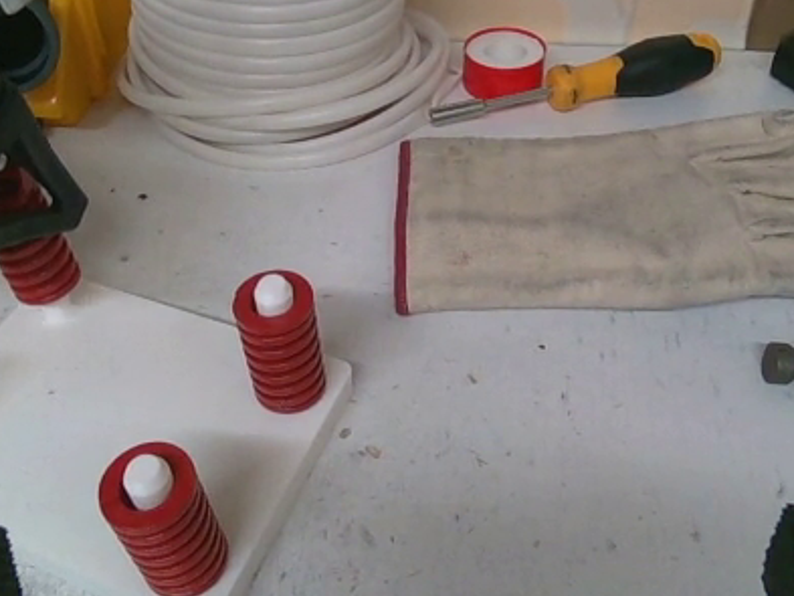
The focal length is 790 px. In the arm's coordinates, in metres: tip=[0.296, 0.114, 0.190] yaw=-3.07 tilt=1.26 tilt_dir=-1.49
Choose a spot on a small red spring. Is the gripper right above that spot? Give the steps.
Small red spring: at (39, 267)
Where the gripper would land: below the picture
Gap right in the picture: about -0.147 m
Gap up in the picture: about 0.192 m
Picture right, in the arm's axes = (cos(yaw), sin(yaw)) = (cos(-3.07), sin(-3.07)) = (-0.997, -0.072)
Picture up, in the arm's axes = (-sin(yaw), cos(yaw)) = (0.072, -0.997)
Move = gap right * picture right + gap up * picture up = -0.147 * (-0.997, -0.072) + 0.192 * (0.072, -0.997) = (0.160, -0.181) m
Goal = tip + move = (0.296, 0.114) + (0.160, -0.181) = (0.456, -0.067) m
Distance to move = sqrt(0.160^2 + (-0.181)^2) = 0.242 m
Lined up (within 0.02 m)? 0.242 >= 0.02, so no
